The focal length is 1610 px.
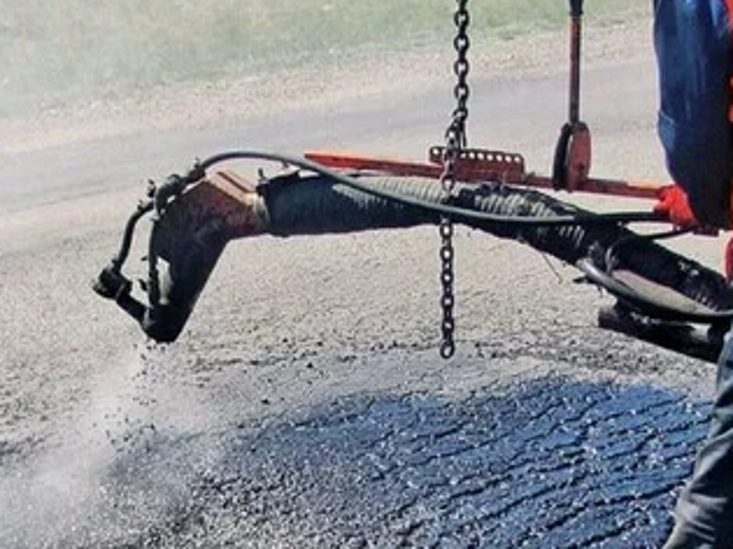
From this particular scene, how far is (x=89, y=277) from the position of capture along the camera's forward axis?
7.38 metres

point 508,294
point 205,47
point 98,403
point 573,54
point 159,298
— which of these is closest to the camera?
point 573,54

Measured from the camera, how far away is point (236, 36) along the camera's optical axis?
17209mm

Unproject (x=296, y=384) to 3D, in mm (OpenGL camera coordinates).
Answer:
(-253, -400, -5831)

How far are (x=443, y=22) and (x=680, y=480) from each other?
13344mm

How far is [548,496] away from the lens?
4.74 m

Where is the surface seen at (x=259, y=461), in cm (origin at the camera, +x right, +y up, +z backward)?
(-34, -59, -509)

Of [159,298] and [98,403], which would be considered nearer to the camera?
[159,298]

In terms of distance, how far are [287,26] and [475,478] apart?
44.8 ft

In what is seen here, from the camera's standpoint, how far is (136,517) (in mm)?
4678

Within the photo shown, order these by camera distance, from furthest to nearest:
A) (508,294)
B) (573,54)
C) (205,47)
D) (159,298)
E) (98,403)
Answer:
1. (205,47)
2. (508,294)
3. (98,403)
4. (159,298)
5. (573,54)

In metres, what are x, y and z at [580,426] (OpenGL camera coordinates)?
(0.70, -0.50, -5.32)

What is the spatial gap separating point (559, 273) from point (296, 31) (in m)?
11.0

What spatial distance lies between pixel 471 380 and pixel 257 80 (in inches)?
328

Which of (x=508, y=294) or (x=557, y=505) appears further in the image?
(x=508, y=294)

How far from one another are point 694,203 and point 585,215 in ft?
2.25

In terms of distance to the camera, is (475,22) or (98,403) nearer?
(98,403)

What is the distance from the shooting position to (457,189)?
4225mm

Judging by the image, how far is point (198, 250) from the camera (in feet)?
15.4

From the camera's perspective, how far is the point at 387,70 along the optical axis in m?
14.1

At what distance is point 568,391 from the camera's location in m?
5.66

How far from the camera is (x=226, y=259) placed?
25.0 ft

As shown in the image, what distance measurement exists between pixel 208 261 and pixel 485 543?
1142mm
